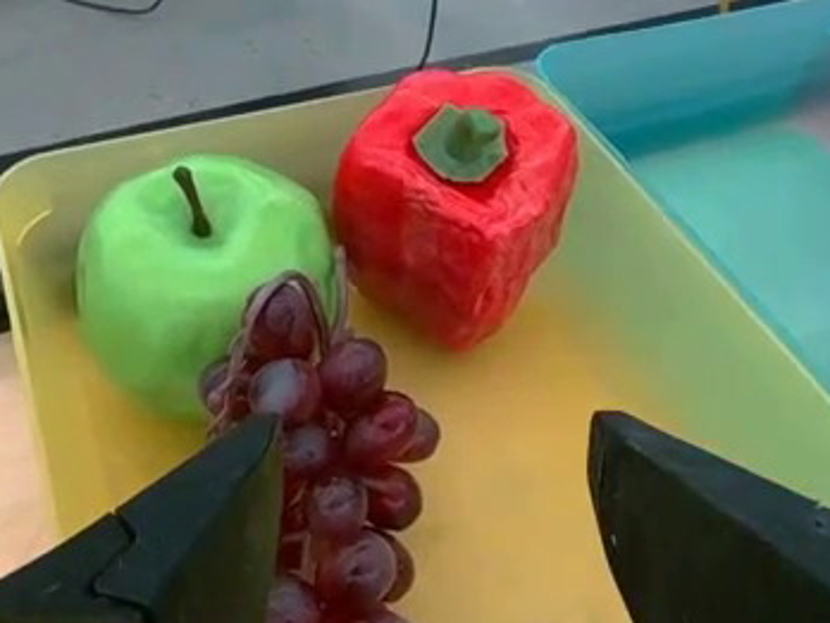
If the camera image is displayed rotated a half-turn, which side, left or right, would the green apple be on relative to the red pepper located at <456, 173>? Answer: right
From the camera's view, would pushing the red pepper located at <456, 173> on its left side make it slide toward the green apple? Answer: no
